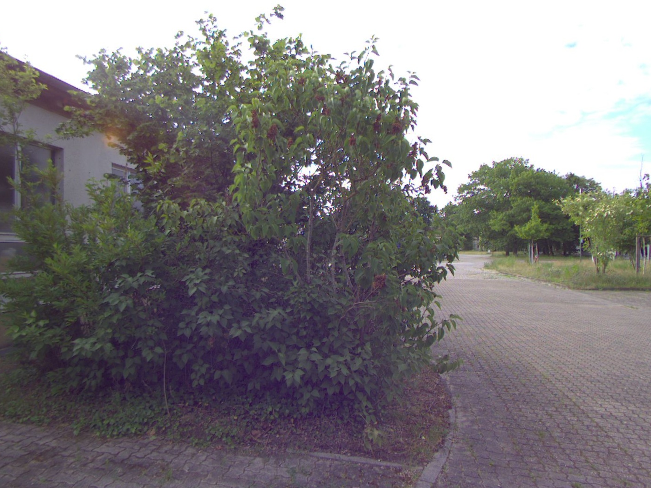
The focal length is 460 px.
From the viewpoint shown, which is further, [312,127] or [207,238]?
[207,238]

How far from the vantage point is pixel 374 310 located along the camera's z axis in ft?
11.9

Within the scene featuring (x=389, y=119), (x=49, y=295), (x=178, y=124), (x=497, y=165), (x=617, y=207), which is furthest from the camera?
(x=497, y=165)

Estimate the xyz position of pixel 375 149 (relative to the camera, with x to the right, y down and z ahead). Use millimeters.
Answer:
(322, -599, 3050)

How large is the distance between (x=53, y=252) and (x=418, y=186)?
3.54m

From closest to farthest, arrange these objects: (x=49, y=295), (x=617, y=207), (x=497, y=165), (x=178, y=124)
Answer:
(x=49, y=295) → (x=178, y=124) → (x=617, y=207) → (x=497, y=165)

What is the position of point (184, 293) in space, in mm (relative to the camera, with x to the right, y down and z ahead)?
(-1131, 384, 3604)

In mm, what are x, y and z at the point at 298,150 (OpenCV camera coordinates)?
(-214, -682, 3454)

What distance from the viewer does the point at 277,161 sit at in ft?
11.0

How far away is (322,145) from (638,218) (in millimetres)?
23330

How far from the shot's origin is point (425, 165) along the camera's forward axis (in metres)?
3.16

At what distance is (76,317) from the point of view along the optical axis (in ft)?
12.9

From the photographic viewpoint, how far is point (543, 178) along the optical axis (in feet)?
248

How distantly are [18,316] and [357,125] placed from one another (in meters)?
3.65

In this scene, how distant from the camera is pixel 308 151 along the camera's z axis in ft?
11.7

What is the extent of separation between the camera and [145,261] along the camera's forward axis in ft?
13.5

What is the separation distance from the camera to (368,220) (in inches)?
157

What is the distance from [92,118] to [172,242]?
95.9 inches

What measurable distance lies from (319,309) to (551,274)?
23170 millimetres

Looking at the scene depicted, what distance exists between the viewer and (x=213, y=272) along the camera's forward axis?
13.6ft

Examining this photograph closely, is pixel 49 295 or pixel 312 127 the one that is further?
pixel 49 295

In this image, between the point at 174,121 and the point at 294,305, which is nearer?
the point at 294,305

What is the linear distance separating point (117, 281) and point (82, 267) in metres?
1.03
